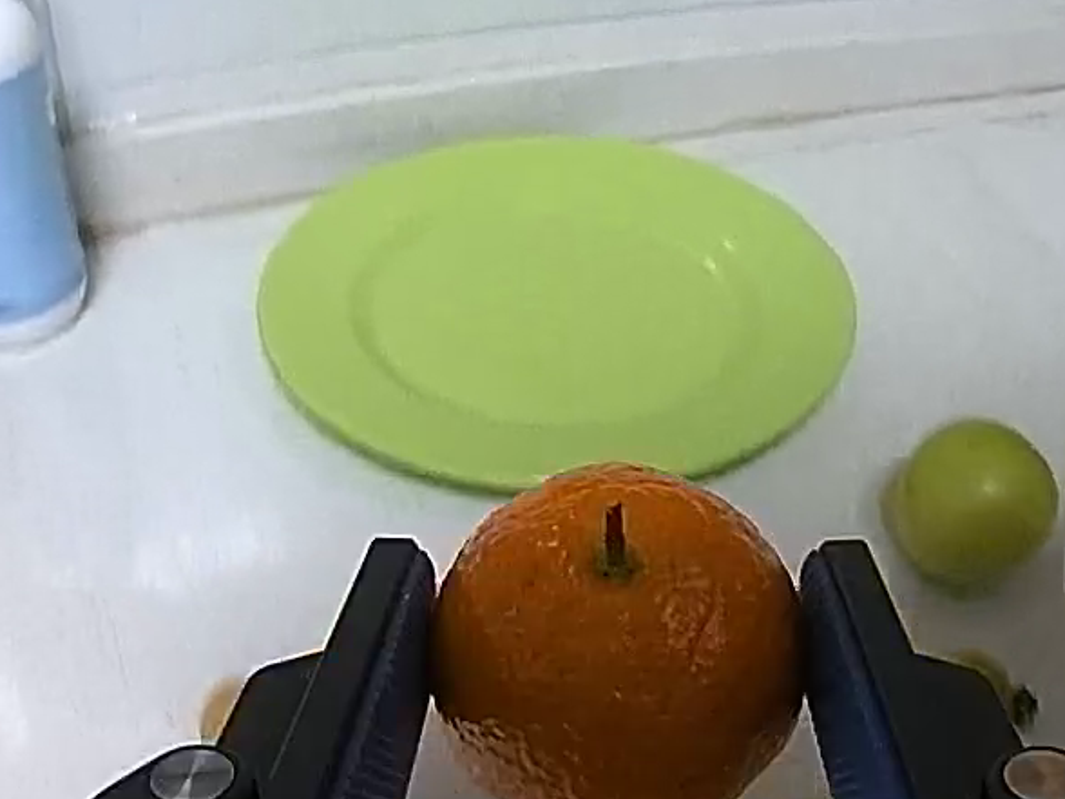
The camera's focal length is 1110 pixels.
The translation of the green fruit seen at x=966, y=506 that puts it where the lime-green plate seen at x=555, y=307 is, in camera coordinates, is 122 millimeters to the left, 54 millimeters up and 126 millimeters forward.
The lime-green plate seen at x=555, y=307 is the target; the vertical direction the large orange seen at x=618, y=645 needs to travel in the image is up.
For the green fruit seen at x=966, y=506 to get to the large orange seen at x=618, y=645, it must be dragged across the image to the left.
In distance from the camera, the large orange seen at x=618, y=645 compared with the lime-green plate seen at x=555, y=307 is closer.
